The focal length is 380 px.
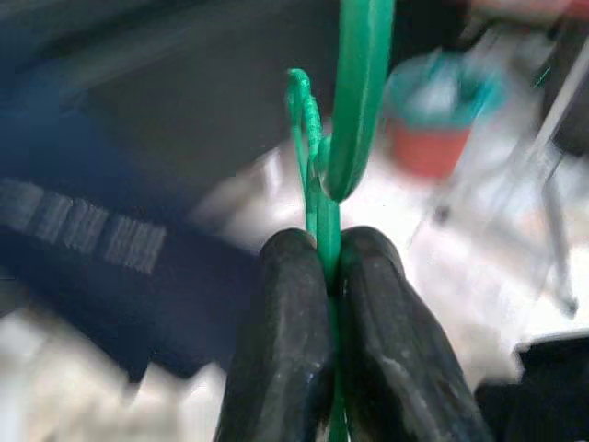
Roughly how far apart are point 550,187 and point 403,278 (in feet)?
2.621

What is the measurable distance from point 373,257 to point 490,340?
879 millimetres

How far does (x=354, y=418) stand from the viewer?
65 millimetres

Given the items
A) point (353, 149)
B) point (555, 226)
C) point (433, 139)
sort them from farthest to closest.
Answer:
1. point (433, 139)
2. point (555, 226)
3. point (353, 149)

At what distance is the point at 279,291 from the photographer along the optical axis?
67 millimetres

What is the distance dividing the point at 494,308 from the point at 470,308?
0.053 metres

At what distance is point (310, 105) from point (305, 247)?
65mm

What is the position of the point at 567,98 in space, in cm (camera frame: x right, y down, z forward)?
(44.7, -20.2, 62.0)

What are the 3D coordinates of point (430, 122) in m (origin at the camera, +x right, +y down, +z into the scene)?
(0.319, -0.236, 0.910)

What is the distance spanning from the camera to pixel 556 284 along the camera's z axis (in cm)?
85.8

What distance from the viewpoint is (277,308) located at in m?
0.064

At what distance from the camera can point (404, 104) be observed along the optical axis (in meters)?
0.973

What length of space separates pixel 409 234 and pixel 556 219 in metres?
0.350

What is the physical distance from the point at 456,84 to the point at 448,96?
0.147 ft

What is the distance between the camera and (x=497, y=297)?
2.856ft

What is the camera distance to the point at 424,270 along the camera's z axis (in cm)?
93.3

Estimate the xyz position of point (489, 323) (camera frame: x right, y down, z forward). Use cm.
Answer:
(42.6, 23.7, 83.4)

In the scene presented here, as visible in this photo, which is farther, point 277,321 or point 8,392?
point 8,392

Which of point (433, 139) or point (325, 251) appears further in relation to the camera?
point (433, 139)

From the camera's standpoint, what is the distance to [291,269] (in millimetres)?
72

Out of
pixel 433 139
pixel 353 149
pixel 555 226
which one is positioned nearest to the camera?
pixel 353 149

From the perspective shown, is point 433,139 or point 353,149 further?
point 433,139

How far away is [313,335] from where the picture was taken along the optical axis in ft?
0.194
